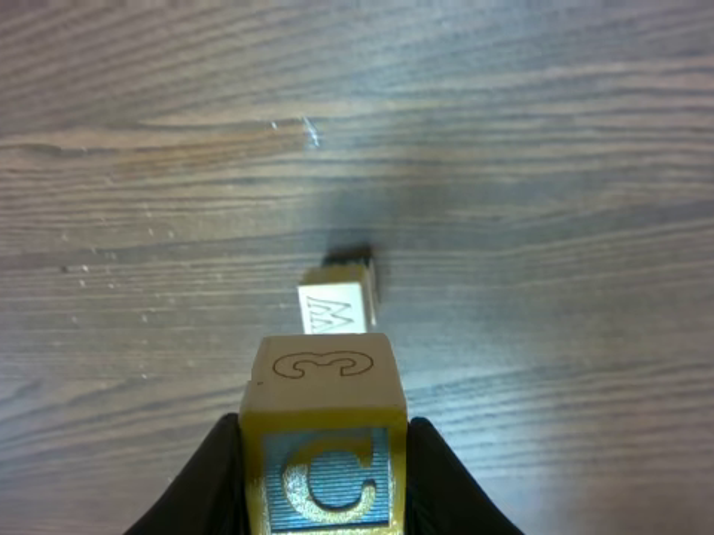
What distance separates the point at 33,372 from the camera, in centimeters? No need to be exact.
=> ~33 centimeters.
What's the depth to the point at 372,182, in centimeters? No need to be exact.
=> ~27 centimeters.
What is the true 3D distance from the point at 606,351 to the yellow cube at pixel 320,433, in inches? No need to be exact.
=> ~10 inches.
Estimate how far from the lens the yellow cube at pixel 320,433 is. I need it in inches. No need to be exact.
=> ~3 inches.
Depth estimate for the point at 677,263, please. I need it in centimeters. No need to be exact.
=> ~26 centimeters.
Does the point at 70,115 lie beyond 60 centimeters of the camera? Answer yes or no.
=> No.
